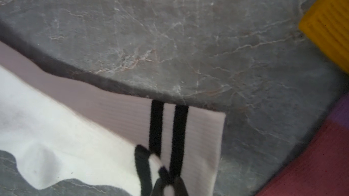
Lining the jaws up with the matching sock at (199, 129) requires a translation of 22 mm right and 11 mm up.
